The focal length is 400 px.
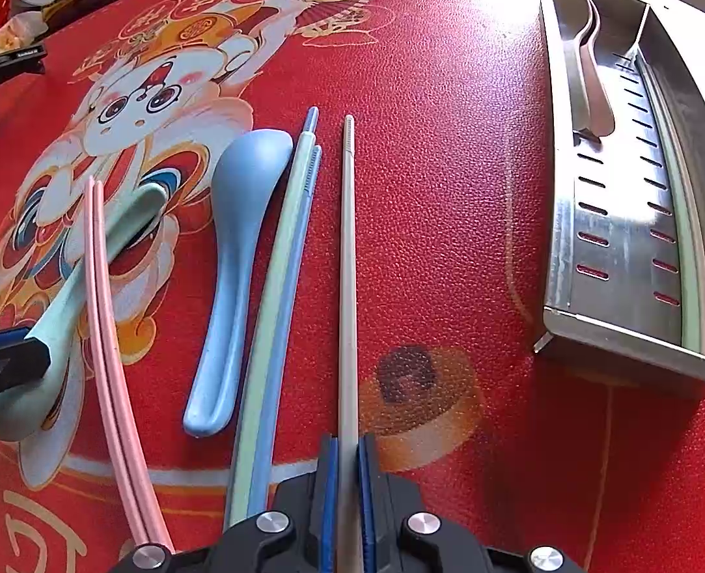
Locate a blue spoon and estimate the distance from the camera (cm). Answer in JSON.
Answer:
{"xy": [232, 249], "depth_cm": 15.6}

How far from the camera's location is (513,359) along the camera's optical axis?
132 millimetres

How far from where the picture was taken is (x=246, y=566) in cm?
5.9

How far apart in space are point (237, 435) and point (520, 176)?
159 millimetres

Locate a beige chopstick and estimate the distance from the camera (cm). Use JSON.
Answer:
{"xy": [346, 299], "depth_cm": 14.7}

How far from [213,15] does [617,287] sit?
37.3 centimetres

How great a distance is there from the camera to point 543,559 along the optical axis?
5.9 cm

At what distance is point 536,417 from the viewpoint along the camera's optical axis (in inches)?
4.79

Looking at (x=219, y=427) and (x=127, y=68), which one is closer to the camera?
(x=219, y=427)

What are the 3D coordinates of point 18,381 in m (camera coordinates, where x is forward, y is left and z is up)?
(0.118, 0.137, -0.033)

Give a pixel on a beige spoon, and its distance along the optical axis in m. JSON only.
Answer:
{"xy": [593, 65], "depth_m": 0.168}

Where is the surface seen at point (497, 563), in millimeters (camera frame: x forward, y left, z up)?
(66, -31, -57)

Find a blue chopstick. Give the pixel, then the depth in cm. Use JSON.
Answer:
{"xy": [284, 307], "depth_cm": 14.7}

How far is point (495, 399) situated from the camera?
4.98 inches

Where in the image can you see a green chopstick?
(690,273)

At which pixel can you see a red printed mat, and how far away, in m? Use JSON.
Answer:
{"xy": [478, 137], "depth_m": 0.177}

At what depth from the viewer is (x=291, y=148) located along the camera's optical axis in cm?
17.9

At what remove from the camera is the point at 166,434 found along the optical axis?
0.14 m

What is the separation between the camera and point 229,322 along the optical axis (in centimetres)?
14.5

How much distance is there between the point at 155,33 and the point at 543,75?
0.34 m

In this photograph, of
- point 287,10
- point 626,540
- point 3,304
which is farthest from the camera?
point 287,10

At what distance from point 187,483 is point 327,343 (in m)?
0.08
